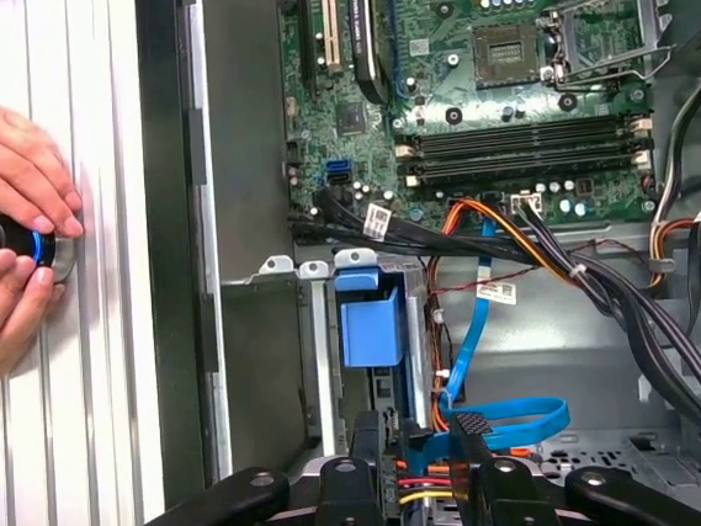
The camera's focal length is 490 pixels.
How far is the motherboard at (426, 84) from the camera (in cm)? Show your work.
Physical size ≈ 24.6 cm
Edge pixels: (284, 86), (647, 83)
Size in pixels = √((647 - 284)² + (86 - 83)²) = 363 px
Distance = focal length × physical size / size in pixels = 490 × 24.6 / 363 = 33.2 cm
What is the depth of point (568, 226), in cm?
32.3
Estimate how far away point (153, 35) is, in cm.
19.8
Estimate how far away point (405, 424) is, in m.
0.18
